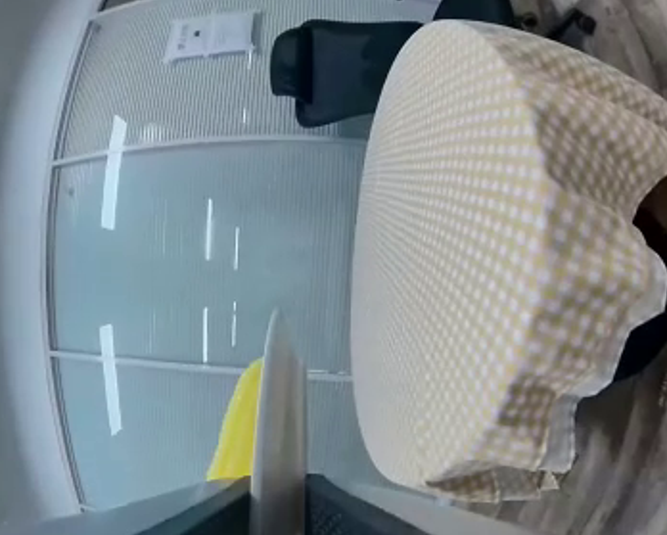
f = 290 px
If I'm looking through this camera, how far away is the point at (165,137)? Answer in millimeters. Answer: 1245 mm
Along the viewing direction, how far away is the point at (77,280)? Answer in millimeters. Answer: 1148 mm
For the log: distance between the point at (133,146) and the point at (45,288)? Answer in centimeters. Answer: 89.3 cm
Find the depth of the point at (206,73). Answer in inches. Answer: 50.6 in
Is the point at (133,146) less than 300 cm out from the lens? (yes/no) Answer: yes
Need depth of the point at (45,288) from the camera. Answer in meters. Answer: 1.102 m
